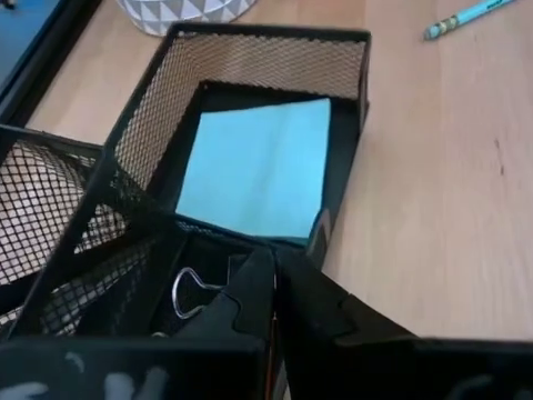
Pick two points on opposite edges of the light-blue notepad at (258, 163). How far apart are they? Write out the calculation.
Real size ≈ 7.6 cm
Endpoints: (189, 157), (323, 170)
Apparent size = sqrt((323 - 189)^2 + (170 - 157)^2) = 135 px
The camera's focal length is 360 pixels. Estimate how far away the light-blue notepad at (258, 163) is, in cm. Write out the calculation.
Distance = focal length * real size / apparent size = 360 * 7.6 / 135 = 20.3 cm
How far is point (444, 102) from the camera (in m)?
0.217
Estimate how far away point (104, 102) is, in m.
0.285
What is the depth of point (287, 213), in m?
0.183
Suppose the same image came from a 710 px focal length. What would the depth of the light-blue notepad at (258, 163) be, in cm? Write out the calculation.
Distance = focal length * real size / apparent size = 710 * 7.6 / 135 = 40.0 cm
